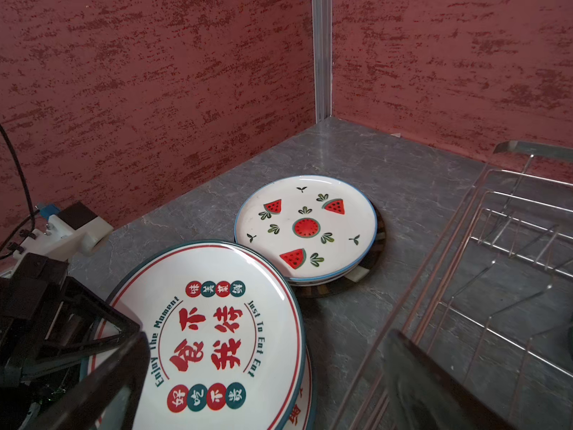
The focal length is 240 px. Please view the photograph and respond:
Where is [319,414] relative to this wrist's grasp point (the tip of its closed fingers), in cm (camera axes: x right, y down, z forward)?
(4.1, 12.9, 14.4)

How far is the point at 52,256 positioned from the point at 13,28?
0.348m

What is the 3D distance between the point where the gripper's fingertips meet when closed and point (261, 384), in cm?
16.4

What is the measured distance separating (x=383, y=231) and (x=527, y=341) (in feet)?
0.546

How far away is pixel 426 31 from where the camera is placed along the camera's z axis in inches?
18.42

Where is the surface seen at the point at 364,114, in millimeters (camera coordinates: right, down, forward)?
(202, -251, 661)

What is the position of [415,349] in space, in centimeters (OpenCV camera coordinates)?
(4.2, 4.2, 8.6)

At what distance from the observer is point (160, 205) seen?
56.1cm

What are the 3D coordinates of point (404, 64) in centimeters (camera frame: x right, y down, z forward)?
(24.3, -29.4, 52.5)

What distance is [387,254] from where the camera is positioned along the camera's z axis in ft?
1.179

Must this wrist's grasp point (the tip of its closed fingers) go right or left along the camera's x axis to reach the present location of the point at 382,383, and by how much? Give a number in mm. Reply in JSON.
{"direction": "right", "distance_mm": 104}

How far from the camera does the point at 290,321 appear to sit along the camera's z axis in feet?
0.807

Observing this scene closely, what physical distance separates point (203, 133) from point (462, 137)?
0.547m

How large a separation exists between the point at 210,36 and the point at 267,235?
405 millimetres

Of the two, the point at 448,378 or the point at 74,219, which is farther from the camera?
the point at 74,219

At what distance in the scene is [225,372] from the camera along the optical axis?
23.5 cm

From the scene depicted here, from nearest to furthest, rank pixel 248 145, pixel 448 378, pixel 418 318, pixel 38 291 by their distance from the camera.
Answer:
1. pixel 448 378
2. pixel 38 291
3. pixel 418 318
4. pixel 248 145

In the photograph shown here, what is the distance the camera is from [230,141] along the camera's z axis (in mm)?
608

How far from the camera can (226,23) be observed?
478mm

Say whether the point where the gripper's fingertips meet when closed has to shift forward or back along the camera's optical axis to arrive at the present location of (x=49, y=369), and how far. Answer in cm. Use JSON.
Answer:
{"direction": "forward", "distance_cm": 7.3}

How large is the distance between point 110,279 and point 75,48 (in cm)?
35.7

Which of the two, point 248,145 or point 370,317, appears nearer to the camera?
point 370,317

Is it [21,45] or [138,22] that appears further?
[138,22]

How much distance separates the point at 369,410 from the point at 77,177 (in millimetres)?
572

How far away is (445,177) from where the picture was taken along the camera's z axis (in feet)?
1.517

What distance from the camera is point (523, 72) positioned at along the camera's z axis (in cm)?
40.4

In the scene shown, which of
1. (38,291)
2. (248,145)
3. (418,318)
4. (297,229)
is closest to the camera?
(38,291)
